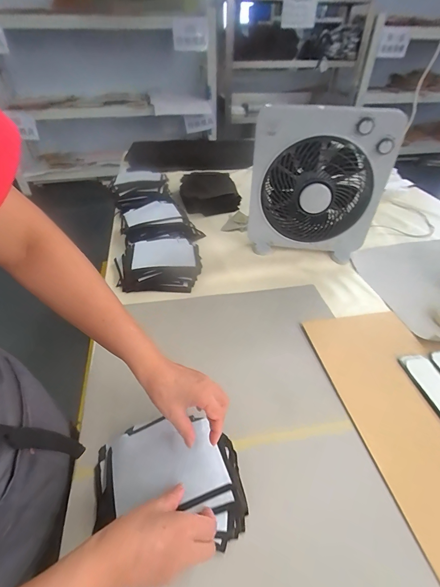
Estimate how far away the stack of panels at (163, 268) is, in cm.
78.4
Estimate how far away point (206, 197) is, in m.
1.052
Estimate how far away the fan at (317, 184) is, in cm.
77.1
